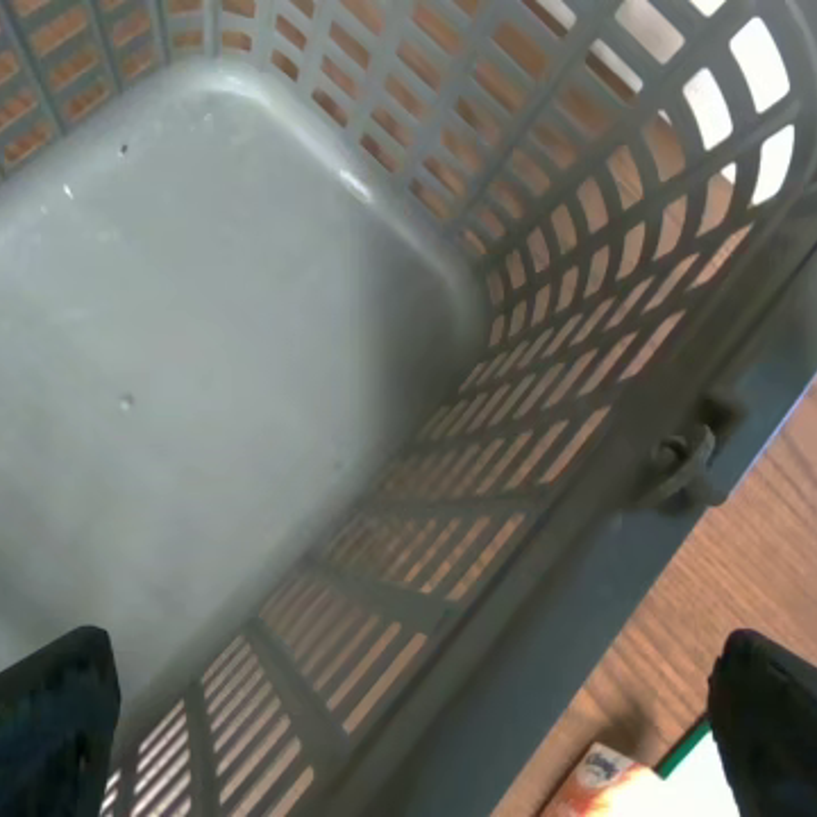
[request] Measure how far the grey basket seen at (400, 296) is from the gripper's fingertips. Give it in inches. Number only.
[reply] 12.9
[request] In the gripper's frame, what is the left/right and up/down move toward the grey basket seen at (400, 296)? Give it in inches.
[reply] 0.2 to the left / 2.0 down
